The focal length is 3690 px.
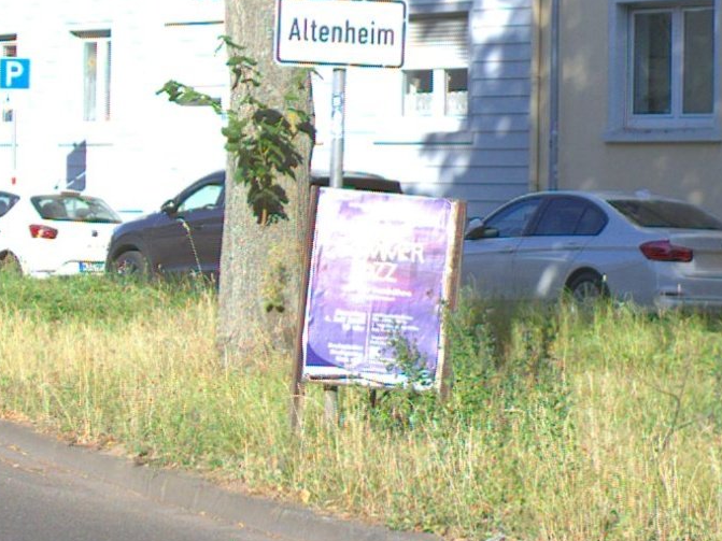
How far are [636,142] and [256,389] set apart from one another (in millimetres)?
21926

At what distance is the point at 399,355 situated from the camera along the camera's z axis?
46.2 ft

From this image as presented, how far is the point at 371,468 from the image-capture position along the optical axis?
1483 cm

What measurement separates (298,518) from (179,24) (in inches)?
1367

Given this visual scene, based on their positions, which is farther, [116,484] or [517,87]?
[517,87]

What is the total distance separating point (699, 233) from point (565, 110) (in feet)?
27.0

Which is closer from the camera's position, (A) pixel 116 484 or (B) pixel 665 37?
(A) pixel 116 484

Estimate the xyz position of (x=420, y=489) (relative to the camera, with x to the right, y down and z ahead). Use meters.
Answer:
(0.23, 0.85, 14.36)

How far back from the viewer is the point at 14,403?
789 inches

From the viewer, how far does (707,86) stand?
1612 inches

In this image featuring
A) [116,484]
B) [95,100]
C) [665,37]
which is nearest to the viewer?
[116,484]

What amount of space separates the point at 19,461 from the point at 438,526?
15.3ft

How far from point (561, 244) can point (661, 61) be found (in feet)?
20.9

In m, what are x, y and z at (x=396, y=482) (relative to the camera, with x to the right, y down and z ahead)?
(0.14, 0.83, 14.54)

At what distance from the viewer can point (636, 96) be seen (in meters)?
41.6

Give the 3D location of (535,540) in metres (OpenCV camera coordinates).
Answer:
(0.62, 0.95, 13.08)

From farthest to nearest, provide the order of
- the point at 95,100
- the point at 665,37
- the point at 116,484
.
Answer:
the point at 95,100, the point at 665,37, the point at 116,484

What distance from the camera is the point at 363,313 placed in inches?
669

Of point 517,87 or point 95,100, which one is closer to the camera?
point 517,87

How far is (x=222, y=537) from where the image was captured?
1446cm

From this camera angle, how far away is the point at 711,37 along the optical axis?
134 feet

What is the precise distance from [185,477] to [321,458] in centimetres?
104

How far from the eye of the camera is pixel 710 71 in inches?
1611
